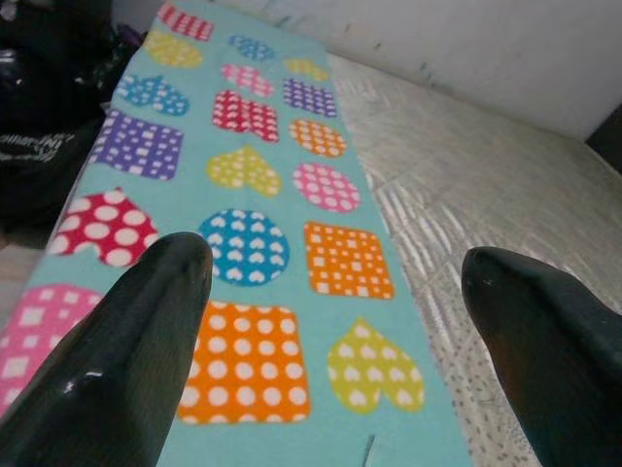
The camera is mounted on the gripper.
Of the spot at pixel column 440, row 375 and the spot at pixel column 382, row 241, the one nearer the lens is the spot at pixel column 440, row 375.
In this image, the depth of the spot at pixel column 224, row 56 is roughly 35.4 in.
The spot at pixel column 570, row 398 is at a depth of 2.5 in.
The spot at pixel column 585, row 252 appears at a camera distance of 36.1 in.
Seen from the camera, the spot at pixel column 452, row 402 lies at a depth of 18.9 in.
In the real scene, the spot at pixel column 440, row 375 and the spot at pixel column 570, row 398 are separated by 19.0 in, point to point.
